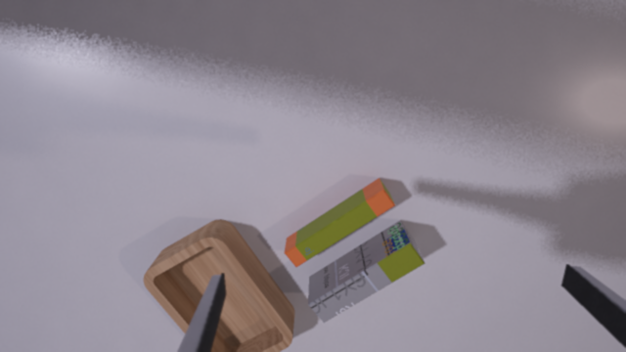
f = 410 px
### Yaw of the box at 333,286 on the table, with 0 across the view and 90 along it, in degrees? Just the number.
36

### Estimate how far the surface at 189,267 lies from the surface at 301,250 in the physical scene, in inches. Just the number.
3.1

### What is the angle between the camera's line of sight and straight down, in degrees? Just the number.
19

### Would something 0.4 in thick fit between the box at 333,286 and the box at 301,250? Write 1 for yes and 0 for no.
1

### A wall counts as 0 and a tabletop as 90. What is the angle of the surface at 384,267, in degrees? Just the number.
89

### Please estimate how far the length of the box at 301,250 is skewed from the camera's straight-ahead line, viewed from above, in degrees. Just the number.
52

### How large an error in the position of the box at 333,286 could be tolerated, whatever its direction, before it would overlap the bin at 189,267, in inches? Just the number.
0.9

